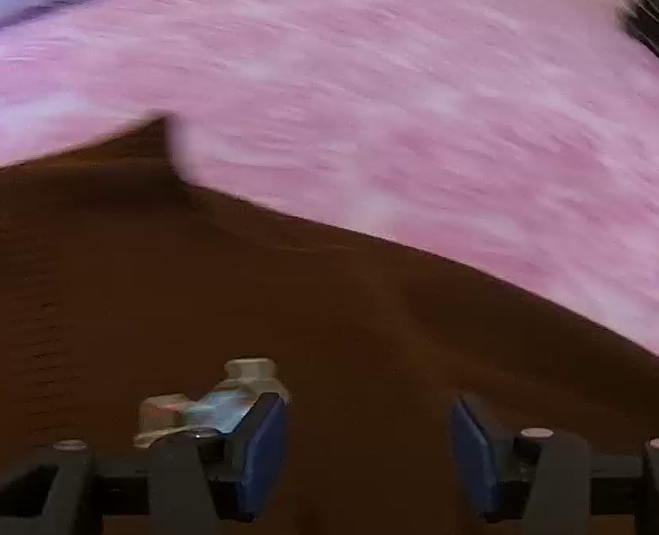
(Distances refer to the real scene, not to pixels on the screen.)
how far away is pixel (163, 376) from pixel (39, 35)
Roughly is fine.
~48 centimeters
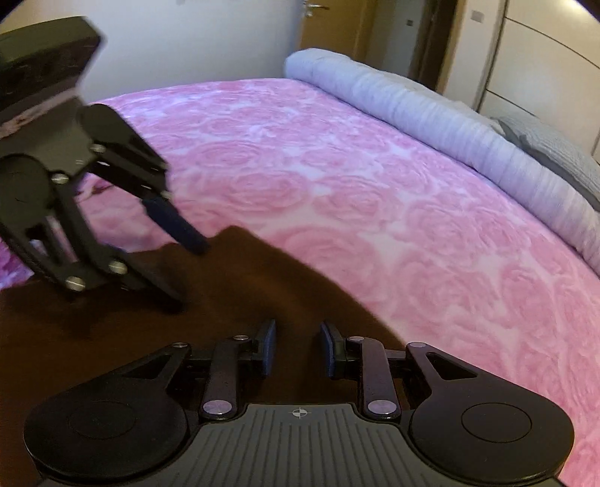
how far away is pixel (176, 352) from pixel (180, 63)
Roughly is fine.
~174 centimeters
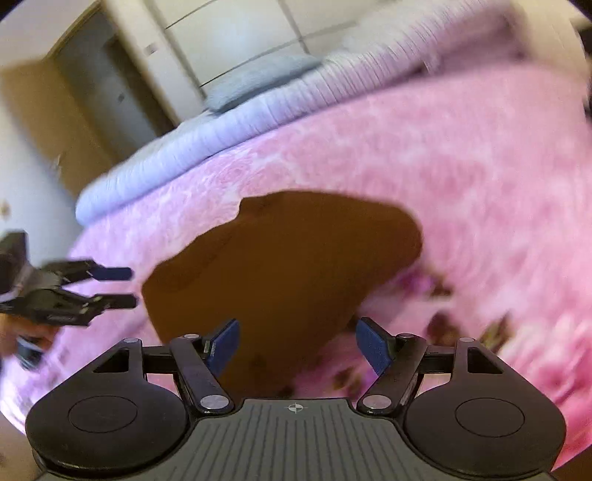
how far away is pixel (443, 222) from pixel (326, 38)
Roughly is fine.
~183 centimeters
